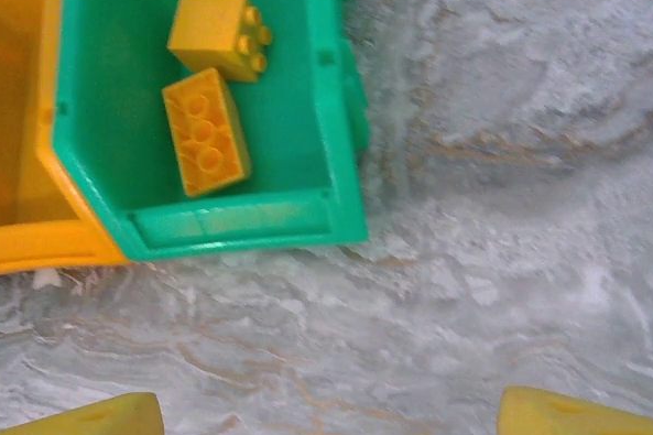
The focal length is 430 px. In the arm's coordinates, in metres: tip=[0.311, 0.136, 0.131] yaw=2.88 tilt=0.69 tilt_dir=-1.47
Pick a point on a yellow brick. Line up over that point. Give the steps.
Yellow brick: at (219, 32)
Where the gripper would land: (400, 369)
Error right in the image ≈ -0.075 m
Error up in the image ≈ 0.166 m
Image right, in the arm's axes = (cos(yaw), sin(yaw)) = (cos(2.88), sin(2.88)) = (-0.966, 0.259)
Image up, in the arm's axes = (-sin(yaw), cos(yaw)) = (-0.259, -0.966)
Move = error right * image right + error up * image up = -0.075 * (-0.966, 0.259) + 0.166 * (-0.259, -0.966) = (0.029, -0.180) m
Goal = tip + move = (0.311, 0.136) + (0.029, -0.180) = (0.340, -0.044) m
Length of the move = sqrt(0.029^2 + (-0.180)^2) = 0.182 m
Lined up to begin with (within 0.02 m)? 0.182 >= 0.02, so no
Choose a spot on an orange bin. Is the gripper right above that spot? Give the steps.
Orange bin: at (11, 178)
Where the gripper would land: (400, 369)
Error right in the image ≈ -0.233 m
Error up in the image ≈ 0.116 m
Image right, in the arm's axes = (cos(yaw), sin(yaw)) = (cos(2.88), sin(2.88)) = (-0.966, 0.259)
Image up, in the arm's axes = (-sin(yaw), cos(yaw)) = (-0.259, -0.966)
Move = error right * image right + error up * image up = -0.233 * (-0.966, 0.259) + 0.116 * (-0.259, -0.966) = (0.195, -0.172) m
Goal = tip + move = (0.311, 0.136) + (0.195, -0.172) = (0.506, -0.036) m
Length of the move = sqrt(0.195^2 + (-0.172)^2) = 0.260 m
Lined up (within 0.02 m)? 0.260 >= 0.02, so no
